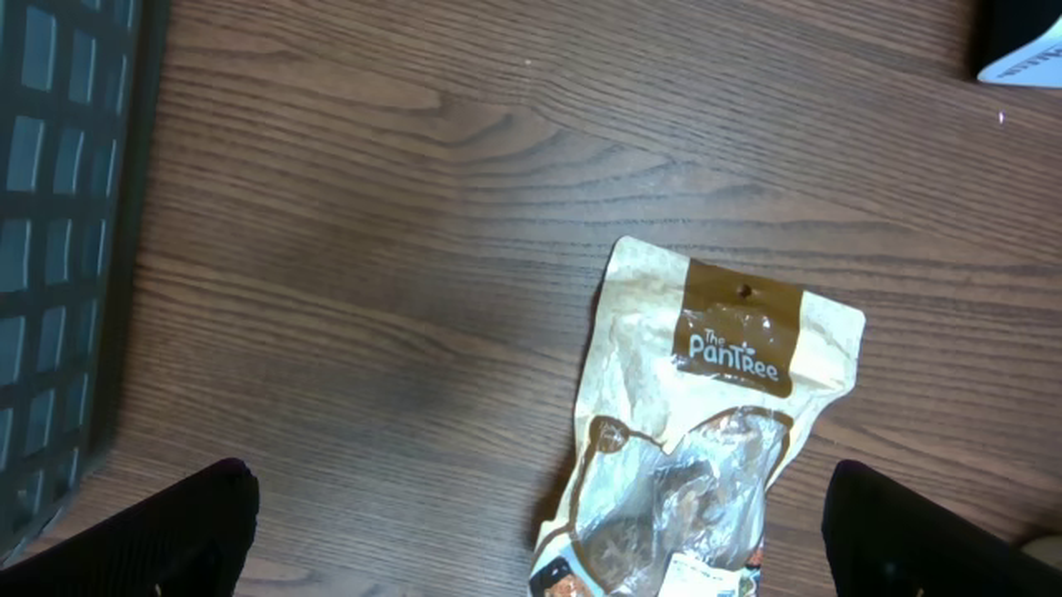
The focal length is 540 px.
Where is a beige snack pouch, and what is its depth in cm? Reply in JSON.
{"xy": [724, 354], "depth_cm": 29.0}
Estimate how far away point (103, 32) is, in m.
0.214
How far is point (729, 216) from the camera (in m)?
0.304
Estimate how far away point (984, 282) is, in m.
0.318
